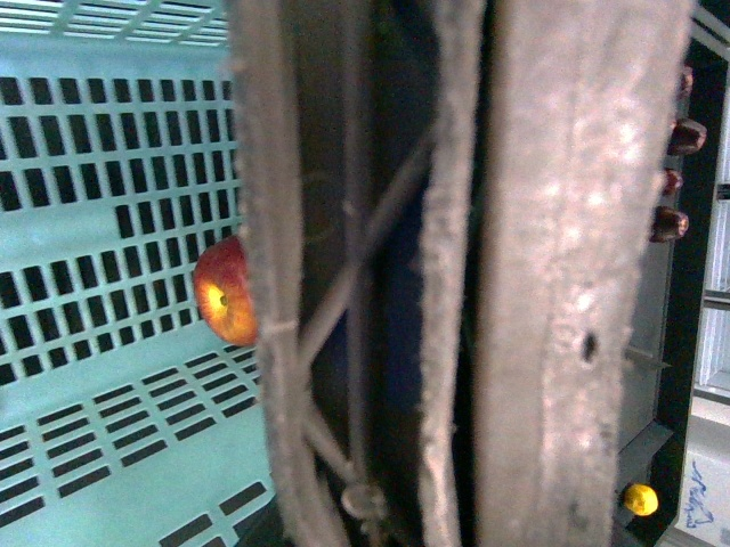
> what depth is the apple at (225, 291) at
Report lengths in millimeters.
I'd say 264 mm.
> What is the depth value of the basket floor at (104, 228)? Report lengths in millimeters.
279 mm from the camera.
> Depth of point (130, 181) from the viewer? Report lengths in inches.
Somewhere near 11.1 in.
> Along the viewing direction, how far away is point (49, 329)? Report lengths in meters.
Point (49, 329) sits about 0.272 m away.
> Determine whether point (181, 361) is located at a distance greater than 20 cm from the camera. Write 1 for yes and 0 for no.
1
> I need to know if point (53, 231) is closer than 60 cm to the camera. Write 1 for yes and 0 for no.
1
